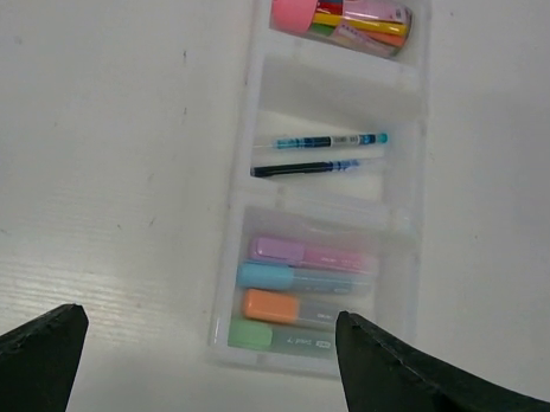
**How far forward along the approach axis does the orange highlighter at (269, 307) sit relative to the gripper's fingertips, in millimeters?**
134 mm.

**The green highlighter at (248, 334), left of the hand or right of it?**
Right.

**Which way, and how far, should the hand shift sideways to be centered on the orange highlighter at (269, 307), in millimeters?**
Right: 40 mm.

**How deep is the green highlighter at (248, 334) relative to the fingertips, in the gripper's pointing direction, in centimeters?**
11.3 cm.

